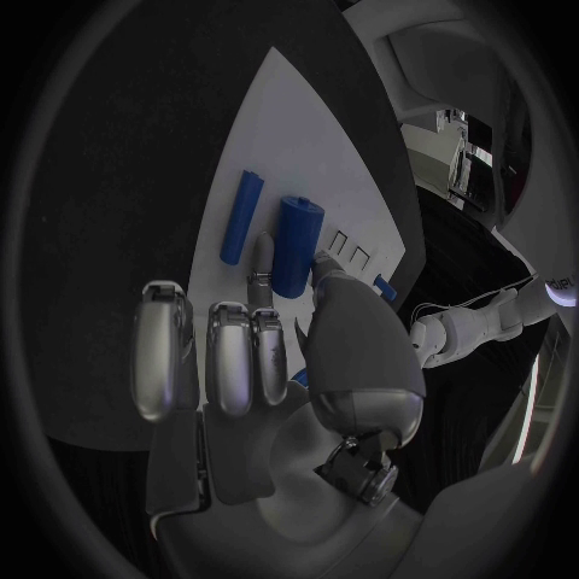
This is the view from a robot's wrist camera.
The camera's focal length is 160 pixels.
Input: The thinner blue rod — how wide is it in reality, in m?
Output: About 0.014 m.
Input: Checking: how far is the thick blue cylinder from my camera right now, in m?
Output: Somewhere near 0.114 m.
